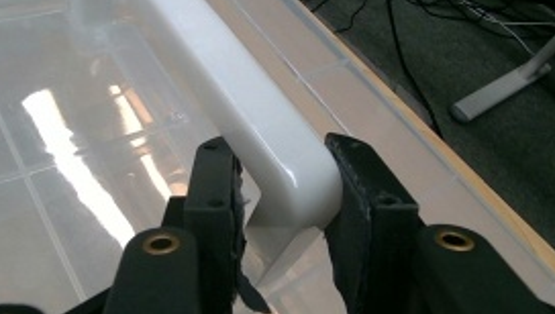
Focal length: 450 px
Estimate the camera's range to point x=370, y=21. Give it in meters.
roughly 1.56 m
Distance from camera to point x=413, y=7: does it exceed 1 m?
yep
If you measured straight from point x=543, y=123 to point x=470, y=121 with a ruler, what would you get? Give it in meters.
roughly 0.28 m
Estimate the distance between the camera and point x=470, y=121. Give it in meters.
roughly 1.42 m
